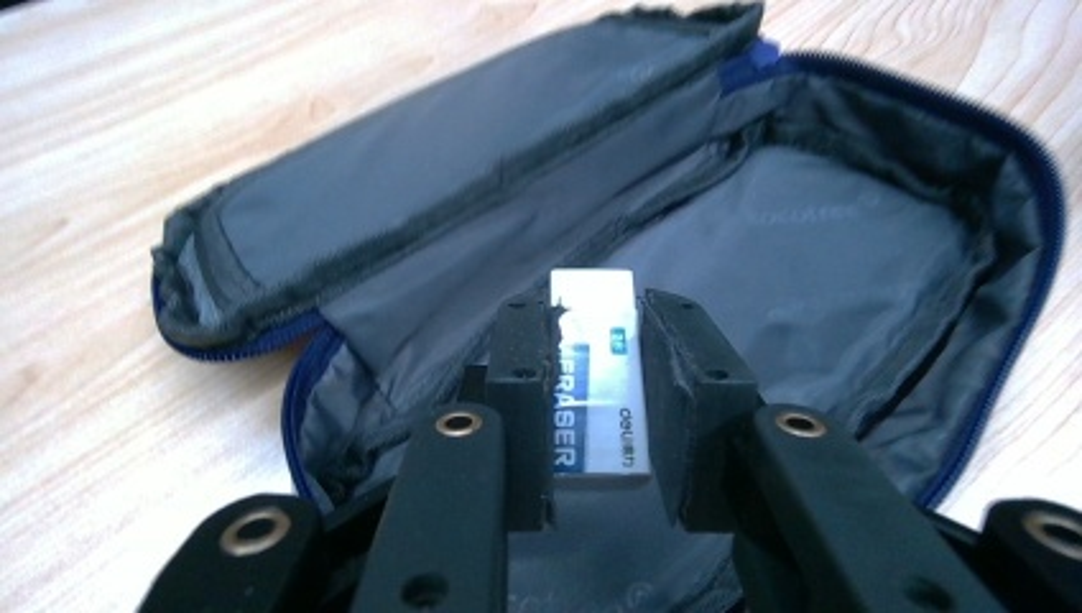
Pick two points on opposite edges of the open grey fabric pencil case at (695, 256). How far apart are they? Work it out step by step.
True size ≈ 25.5 cm
Edges: (153, 261), (1057, 253)
Size in pixels = √((1057 - 153)² + (261 - 253)²) = 904 px
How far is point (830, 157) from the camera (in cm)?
20.8
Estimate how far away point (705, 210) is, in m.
0.198
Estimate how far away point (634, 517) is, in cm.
14.5
